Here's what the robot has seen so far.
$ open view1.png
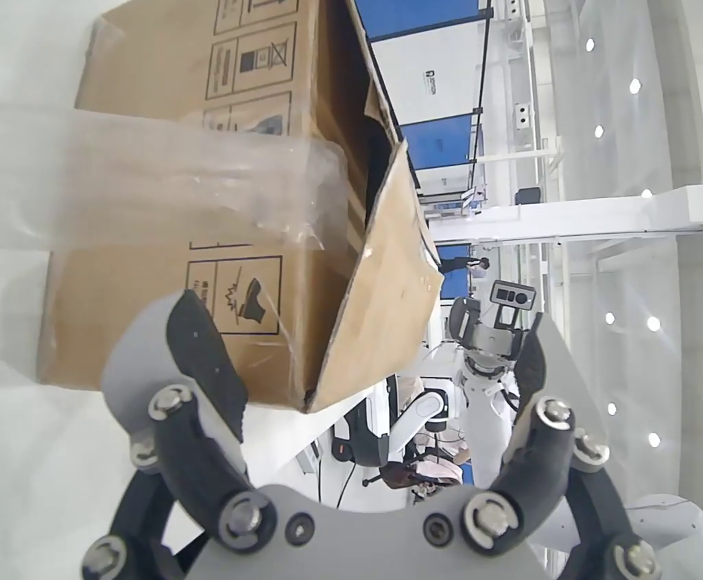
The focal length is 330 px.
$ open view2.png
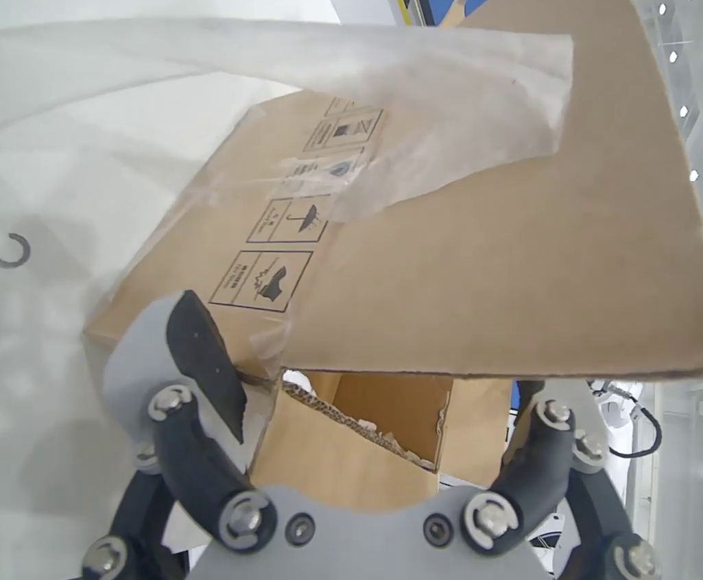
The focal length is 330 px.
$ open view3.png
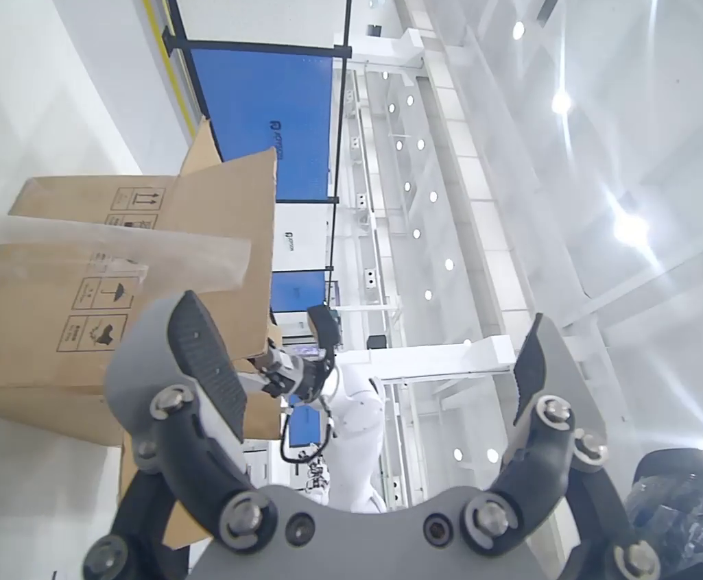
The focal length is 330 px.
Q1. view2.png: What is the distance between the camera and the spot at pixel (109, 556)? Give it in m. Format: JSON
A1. {"result_m": 0.06}

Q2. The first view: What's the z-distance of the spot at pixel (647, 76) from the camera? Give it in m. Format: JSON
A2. {"result_m": 3.86}

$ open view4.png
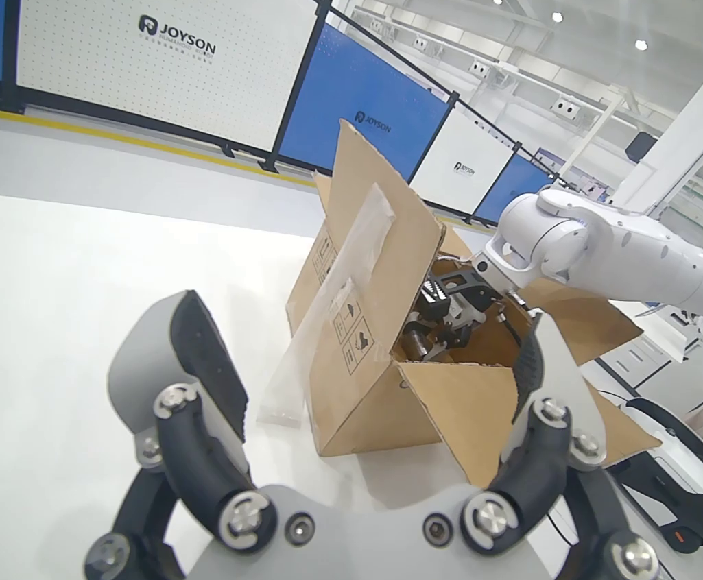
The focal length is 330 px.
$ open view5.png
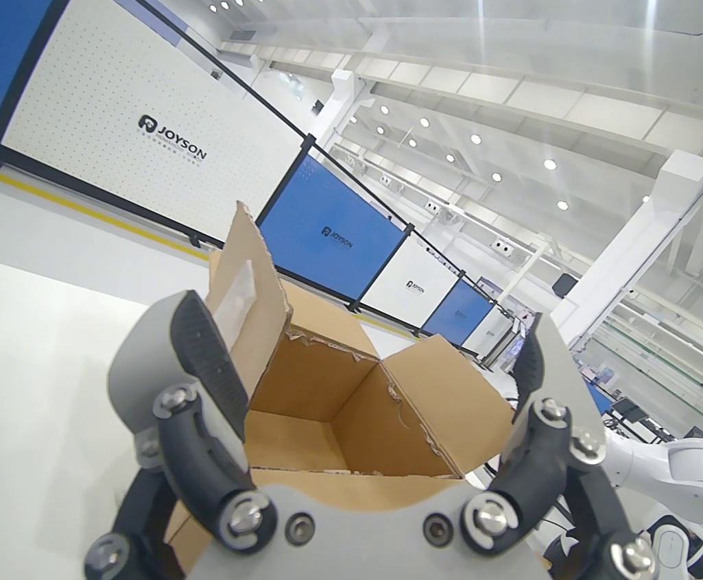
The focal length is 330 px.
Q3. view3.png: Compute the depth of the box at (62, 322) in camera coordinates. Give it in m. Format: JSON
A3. {"result_m": 0.27}

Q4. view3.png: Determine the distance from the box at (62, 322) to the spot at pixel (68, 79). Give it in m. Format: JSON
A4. {"result_m": 0.35}

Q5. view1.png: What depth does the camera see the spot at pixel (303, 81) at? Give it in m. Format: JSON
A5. {"result_m": 0.15}

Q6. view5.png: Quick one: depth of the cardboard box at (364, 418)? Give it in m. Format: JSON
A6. {"result_m": 0.52}

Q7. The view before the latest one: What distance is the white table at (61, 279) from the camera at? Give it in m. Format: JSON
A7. {"result_m": 0.37}

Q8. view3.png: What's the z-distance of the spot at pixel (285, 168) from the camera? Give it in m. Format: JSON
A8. {"result_m": 3.15}

